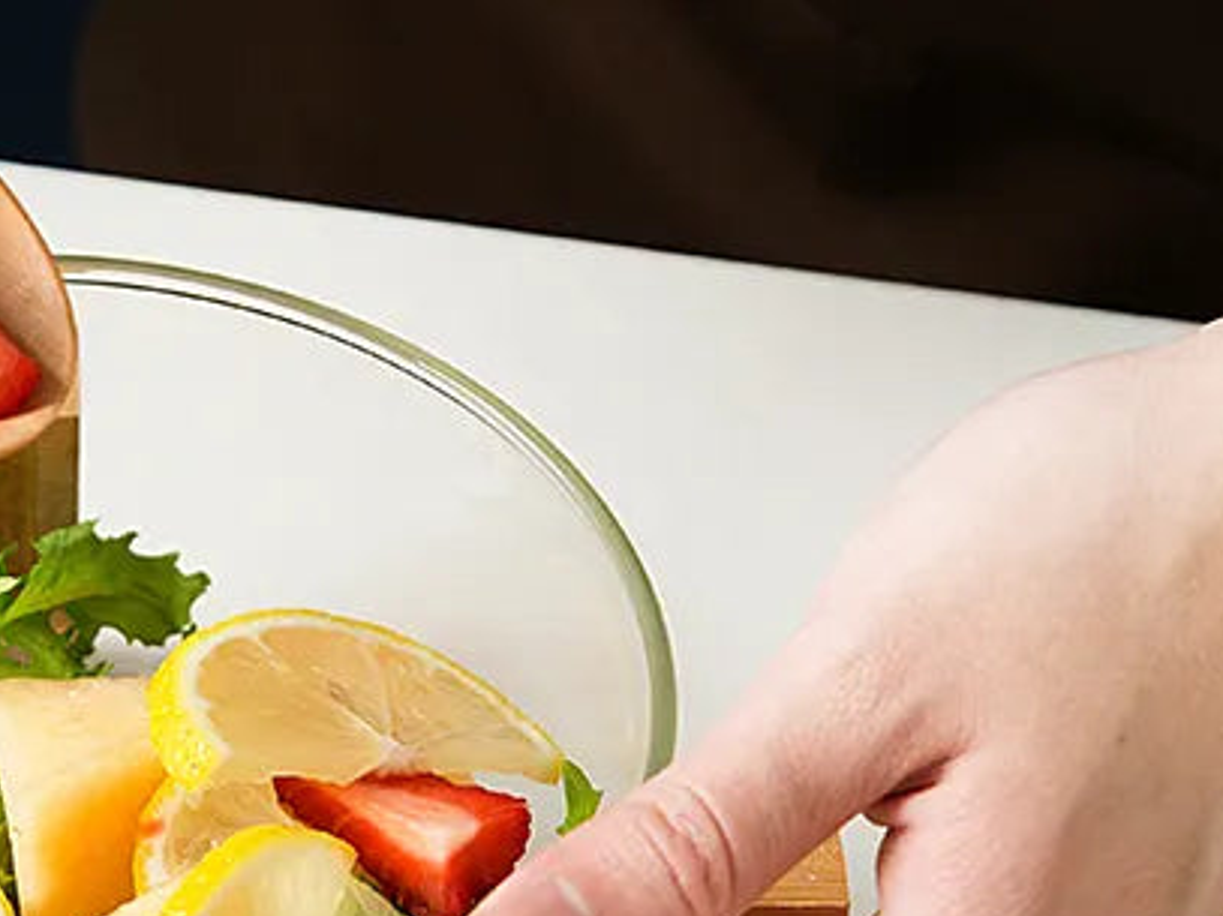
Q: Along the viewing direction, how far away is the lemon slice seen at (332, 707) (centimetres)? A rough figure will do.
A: 78
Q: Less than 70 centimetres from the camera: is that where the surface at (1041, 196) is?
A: no
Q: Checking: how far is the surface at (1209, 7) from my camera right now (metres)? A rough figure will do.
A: 0.97
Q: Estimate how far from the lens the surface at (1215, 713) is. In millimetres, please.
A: 730
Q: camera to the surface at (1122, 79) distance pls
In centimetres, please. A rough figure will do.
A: 98
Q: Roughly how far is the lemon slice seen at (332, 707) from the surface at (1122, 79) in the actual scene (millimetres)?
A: 272
